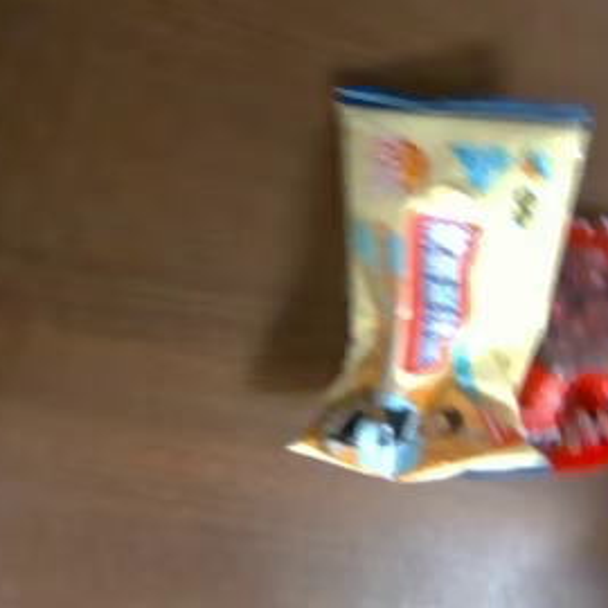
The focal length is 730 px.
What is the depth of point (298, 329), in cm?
43.5
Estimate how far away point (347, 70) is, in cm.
43.7
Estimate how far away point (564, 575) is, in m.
0.459
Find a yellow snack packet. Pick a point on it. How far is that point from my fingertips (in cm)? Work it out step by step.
Where the fingertips would meet: at (268, 464), depth: about 9.5 cm
Yellow snack packet: at (460, 167), depth: about 40.5 cm
Ahead = object depth - fingertip depth = 40.5 - 9.5 = 31.0 cm
Right of the fingertips: about 10.3 cm
Down from the fingertips: about -5.5 cm
Total distance = sqrt(ahead^2 + right^2 + down^2) = sqrt(31.0^2 + 10.3^2 + (-5.5)^2) = 33.1 cm
